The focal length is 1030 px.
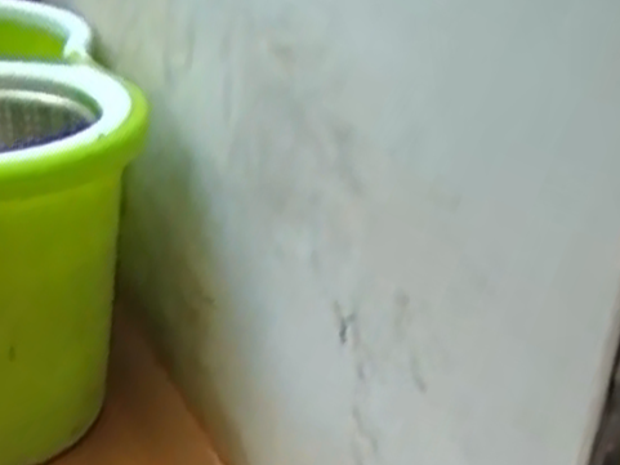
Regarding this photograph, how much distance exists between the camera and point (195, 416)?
0.726 metres

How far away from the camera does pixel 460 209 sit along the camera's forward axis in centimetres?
41.7

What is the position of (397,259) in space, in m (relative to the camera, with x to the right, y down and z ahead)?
(0.038, 0.012, 0.450)

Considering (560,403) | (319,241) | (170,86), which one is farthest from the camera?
(170,86)

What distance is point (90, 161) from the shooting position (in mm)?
597

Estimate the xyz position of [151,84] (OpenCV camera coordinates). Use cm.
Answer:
(-11.4, -10.6, 73.0)

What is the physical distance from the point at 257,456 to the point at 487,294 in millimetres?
292

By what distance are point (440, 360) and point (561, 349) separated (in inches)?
3.50

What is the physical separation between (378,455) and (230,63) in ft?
0.773

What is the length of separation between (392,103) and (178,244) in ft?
1.026

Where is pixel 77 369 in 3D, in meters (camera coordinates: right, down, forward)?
(-0.154, 0.091, 0.677)

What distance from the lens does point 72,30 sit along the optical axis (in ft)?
2.627

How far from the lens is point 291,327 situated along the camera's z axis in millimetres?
574

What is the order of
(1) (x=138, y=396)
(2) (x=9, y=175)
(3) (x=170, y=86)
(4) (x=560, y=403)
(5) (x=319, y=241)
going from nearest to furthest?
(4) (x=560, y=403) → (5) (x=319, y=241) → (2) (x=9, y=175) → (3) (x=170, y=86) → (1) (x=138, y=396)

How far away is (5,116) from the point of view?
728 mm

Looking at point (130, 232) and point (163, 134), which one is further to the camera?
point (130, 232)

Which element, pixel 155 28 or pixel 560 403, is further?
pixel 155 28

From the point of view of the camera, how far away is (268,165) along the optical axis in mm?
562

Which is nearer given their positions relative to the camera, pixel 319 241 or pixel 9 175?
pixel 319 241

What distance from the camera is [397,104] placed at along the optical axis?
1.439ft

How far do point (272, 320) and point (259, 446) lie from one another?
9.6cm

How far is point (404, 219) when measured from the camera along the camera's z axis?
437mm

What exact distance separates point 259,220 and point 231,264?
5.8cm
